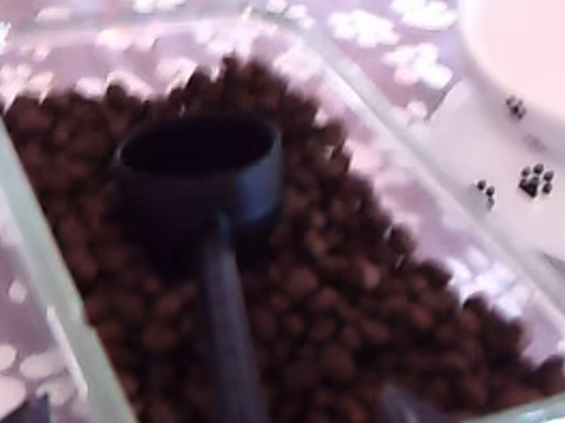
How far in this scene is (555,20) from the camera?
365mm

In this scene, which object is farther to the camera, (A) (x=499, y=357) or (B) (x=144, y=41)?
(B) (x=144, y=41)

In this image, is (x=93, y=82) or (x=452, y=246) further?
(x=93, y=82)

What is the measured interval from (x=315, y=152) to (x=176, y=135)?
47mm

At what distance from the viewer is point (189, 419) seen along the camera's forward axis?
0.22 metres

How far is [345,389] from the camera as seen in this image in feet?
0.76

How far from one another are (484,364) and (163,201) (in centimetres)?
8.6

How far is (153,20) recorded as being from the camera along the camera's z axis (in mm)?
318

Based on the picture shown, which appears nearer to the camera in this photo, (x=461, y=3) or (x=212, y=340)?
(x=212, y=340)

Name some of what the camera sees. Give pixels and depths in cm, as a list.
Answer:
- spoon (210, 268): 22.7 cm

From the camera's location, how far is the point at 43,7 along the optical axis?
428mm

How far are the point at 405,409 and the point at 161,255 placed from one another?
13.5 centimetres

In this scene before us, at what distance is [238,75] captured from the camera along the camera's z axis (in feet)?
1.06

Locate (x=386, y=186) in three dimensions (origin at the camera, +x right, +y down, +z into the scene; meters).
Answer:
(0.030, -0.007, 0.282)

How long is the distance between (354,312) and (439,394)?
0.121ft

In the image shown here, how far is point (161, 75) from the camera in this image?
326mm

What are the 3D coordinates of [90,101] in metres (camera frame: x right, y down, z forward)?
(-0.061, -0.035, 0.305)

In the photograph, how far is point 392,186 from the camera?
11.06 inches
